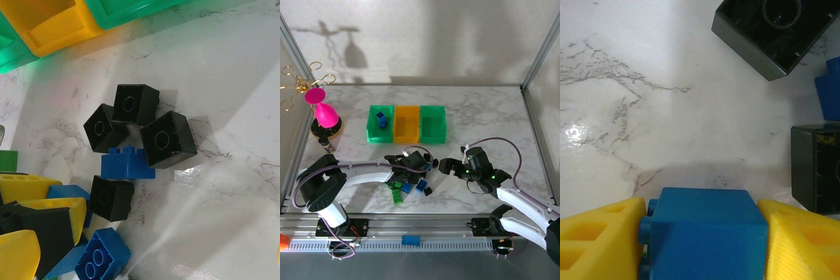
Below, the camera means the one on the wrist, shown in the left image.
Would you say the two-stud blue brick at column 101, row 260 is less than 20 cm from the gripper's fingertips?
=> Yes.
